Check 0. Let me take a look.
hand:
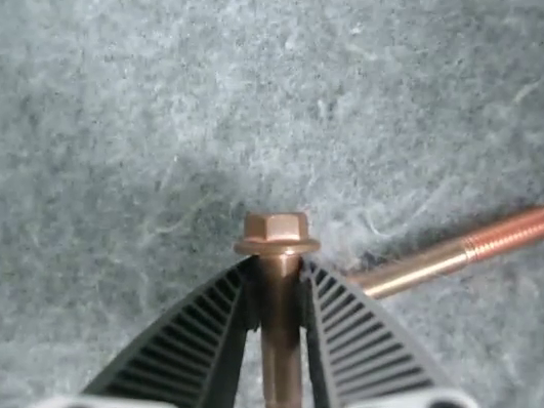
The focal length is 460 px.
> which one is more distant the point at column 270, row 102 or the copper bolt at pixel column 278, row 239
the point at column 270, row 102
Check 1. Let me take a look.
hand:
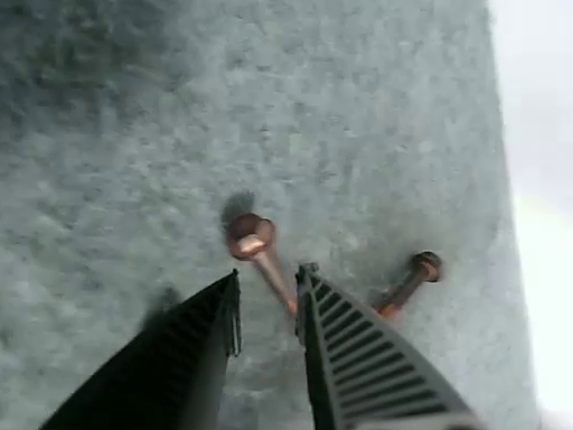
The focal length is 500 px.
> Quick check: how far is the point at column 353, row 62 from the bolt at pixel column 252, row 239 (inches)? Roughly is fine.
about 4 inches
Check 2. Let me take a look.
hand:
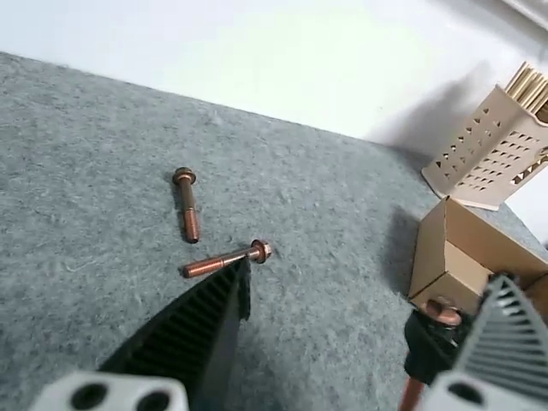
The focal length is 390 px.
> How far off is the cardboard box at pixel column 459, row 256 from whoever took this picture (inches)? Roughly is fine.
about 19 inches
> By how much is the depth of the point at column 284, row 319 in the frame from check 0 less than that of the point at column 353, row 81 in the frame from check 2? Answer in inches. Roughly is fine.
15 inches
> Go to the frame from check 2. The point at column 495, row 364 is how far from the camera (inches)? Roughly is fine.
about 3 inches
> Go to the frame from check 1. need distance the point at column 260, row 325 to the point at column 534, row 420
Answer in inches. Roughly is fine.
about 17 inches
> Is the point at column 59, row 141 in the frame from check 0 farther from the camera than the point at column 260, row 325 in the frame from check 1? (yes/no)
no
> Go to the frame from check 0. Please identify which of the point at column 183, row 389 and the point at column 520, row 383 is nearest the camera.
the point at column 183, row 389
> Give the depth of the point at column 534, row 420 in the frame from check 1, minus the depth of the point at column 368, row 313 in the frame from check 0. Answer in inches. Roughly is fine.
17 inches
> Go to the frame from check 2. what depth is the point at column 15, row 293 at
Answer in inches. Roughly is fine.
about 9 inches
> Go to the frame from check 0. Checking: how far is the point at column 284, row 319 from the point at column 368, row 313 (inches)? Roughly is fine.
about 1 inch
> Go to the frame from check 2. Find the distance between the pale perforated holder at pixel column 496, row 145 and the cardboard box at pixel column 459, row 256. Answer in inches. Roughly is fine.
about 6 inches
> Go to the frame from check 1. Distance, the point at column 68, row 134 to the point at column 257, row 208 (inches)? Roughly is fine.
about 3 inches
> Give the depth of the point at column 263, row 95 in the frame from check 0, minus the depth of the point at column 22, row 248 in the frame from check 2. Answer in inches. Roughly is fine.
-4 inches
